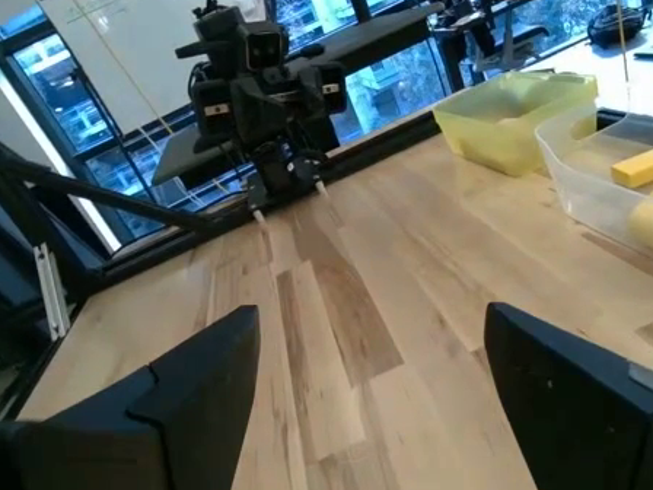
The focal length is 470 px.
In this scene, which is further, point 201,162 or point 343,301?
point 201,162

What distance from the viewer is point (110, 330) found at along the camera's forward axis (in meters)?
0.618

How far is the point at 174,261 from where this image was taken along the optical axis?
748 millimetres

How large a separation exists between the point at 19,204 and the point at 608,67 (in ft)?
12.037

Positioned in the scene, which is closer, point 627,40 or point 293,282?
point 293,282

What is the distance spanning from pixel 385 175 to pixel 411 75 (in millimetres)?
2512

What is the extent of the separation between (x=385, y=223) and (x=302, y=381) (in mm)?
241

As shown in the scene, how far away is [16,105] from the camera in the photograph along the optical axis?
2.846m

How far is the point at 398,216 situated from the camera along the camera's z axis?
0.564 metres

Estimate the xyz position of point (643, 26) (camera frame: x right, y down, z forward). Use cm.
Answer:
(243.3, -167.3, 354.8)

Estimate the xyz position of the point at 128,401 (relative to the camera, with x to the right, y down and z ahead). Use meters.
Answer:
(-0.027, 0.021, 0.064)

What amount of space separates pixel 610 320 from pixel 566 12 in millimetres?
3953

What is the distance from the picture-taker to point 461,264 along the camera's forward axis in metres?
0.426

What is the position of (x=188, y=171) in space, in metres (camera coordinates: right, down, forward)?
(-0.311, -0.167, 1.070)

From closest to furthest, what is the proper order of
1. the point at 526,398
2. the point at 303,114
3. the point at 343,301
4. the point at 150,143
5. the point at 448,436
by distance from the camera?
1. the point at 526,398
2. the point at 448,436
3. the point at 343,301
4. the point at 303,114
5. the point at 150,143

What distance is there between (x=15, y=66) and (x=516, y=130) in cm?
331.2

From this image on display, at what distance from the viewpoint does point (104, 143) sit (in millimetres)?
3092

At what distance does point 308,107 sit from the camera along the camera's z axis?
0.577 metres

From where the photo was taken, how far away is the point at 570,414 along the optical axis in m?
0.073

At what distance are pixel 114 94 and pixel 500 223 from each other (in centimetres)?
297.7

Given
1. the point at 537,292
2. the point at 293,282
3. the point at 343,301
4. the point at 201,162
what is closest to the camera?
the point at 537,292

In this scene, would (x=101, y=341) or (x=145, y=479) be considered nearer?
(x=145, y=479)

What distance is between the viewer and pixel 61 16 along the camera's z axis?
2684 millimetres
